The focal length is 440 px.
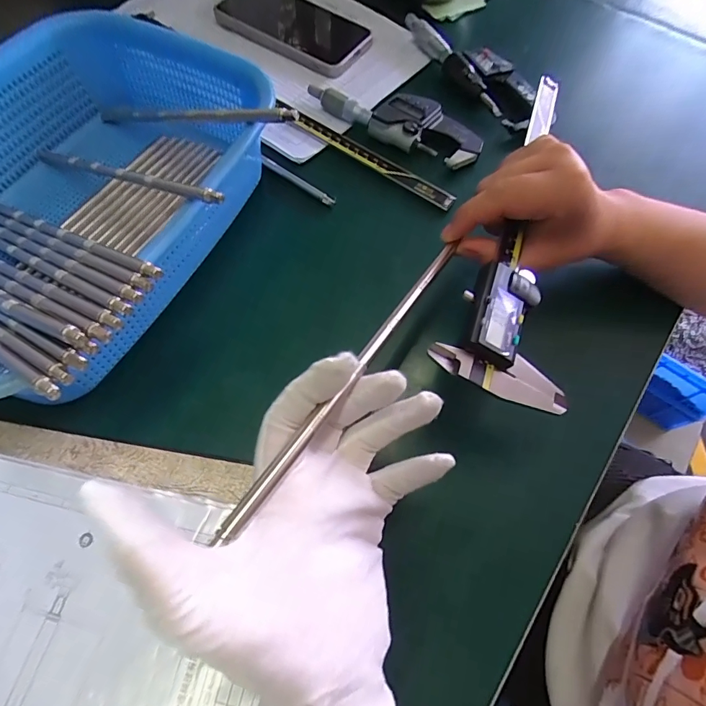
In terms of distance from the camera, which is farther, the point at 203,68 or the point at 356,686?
the point at 203,68

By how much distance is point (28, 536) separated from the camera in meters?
0.228

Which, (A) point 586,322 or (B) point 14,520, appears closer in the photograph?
(B) point 14,520

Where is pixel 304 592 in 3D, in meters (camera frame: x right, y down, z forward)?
(-0.018, 0.091, 0.165)

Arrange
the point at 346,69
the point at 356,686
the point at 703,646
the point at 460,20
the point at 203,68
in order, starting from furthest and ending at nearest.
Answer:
1. the point at 460,20
2. the point at 346,69
3. the point at 203,68
4. the point at 703,646
5. the point at 356,686

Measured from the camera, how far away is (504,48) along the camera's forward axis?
22.18 inches

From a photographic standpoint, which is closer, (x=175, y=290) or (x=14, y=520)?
(x=14, y=520)

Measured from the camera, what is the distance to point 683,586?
0.222 m

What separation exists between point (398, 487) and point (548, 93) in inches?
12.73

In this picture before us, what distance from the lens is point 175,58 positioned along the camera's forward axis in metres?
0.325

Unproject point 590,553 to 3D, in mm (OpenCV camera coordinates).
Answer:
(178, 149, 326)

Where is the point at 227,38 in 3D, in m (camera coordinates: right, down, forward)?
(-0.123, -0.309, 0.429)

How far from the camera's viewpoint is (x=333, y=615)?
170 mm

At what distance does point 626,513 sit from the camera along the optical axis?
1.105 feet

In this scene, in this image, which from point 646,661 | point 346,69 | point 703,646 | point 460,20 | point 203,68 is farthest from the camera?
point 460,20

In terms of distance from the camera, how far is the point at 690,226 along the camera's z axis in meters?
0.296

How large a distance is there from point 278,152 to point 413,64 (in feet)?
0.581

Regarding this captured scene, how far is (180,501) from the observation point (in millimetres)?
236

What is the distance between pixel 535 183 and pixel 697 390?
0.899m

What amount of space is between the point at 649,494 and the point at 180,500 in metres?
0.345

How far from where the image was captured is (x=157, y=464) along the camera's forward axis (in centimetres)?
26.7

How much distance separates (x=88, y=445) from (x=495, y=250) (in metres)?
0.279

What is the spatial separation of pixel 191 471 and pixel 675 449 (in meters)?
1.183
